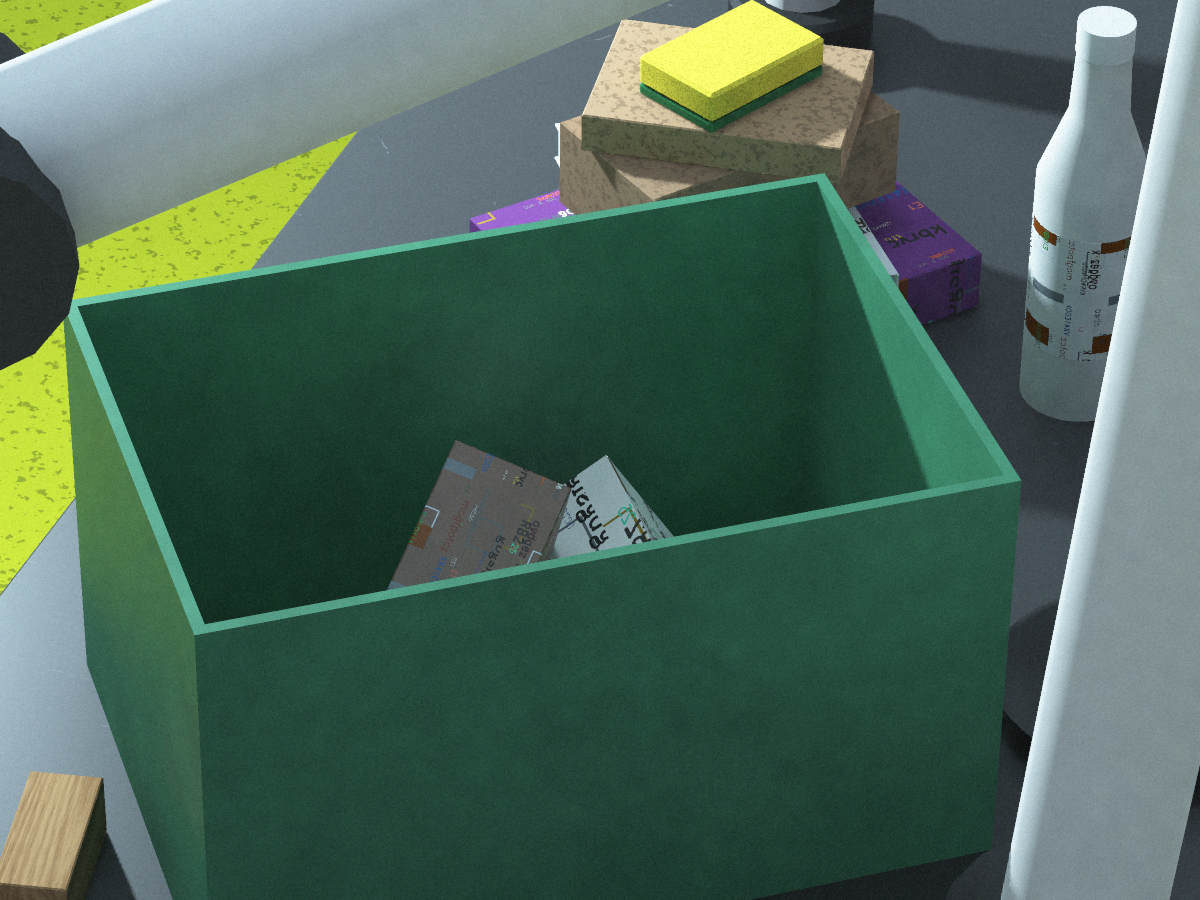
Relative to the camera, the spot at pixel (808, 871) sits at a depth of 2.24 m.
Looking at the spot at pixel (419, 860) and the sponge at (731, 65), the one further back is the sponge at (731, 65).
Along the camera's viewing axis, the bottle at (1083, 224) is 2.47 m out.
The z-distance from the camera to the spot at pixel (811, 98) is 2.55 m.
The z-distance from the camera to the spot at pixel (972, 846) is 2.27 m.
